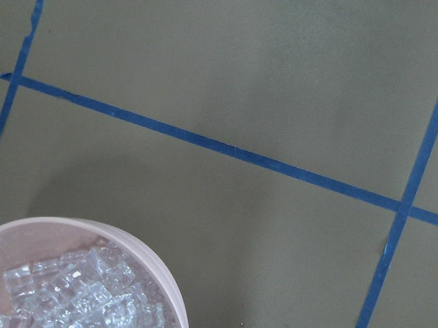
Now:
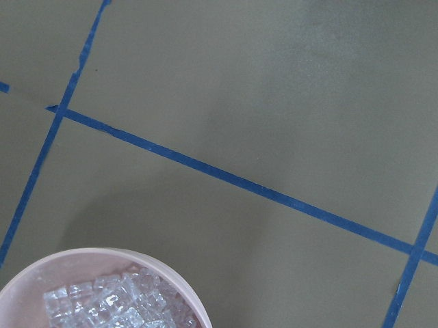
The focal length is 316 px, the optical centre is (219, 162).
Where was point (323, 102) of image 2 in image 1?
[297, 51]
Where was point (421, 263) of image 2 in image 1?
[409, 220]
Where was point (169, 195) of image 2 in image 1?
[136, 162]
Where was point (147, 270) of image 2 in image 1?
[114, 242]
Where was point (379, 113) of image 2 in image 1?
[359, 59]
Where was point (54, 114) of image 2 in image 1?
[8, 82]
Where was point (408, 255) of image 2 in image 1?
[394, 213]
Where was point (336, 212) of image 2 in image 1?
[316, 170]
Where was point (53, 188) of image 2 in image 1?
[12, 162]
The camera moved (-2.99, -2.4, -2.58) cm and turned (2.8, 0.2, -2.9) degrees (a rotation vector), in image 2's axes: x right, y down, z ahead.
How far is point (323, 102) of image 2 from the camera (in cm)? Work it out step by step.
In image 1: (297, 51)
Lens distortion: small
With the camera's turn undone = (297, 51) rotated by (-2.8, -0.2, 2.9) degrees = (300, 72)
Disparity in y = 72 - 102 = -30 px
Pixels from centre = 72 - 162 = -90 px
Depth = (focal length · move down - pixels from centre · move ahead) / disparity = (316 · (-2.4) - (-90) · (-2.58)) / (-30) = (-758.4 - 232.2) / (-30) = -990.6 / (-30) = 33.0 cm
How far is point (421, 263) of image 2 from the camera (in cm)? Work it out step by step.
In image 1: (409, 220)
Lens distortion: small
With the camera's turn undone = (409, 220) rotated by (-2.8, -0.2, 2.9) degrees = (406, 246)
Disparity in y = 246 - 263 = -17 px
Pixels from centre = 246 - 162 = 84 px
Depth = (focal length · move down - pixels from centre · move ahead) / disparity = (316 · (-2.4) - 84 · (-2.58)) / (-17) = (-758.4 - (-216.72)) / (-17) = -541.68 / (-17) = 31.9 cm
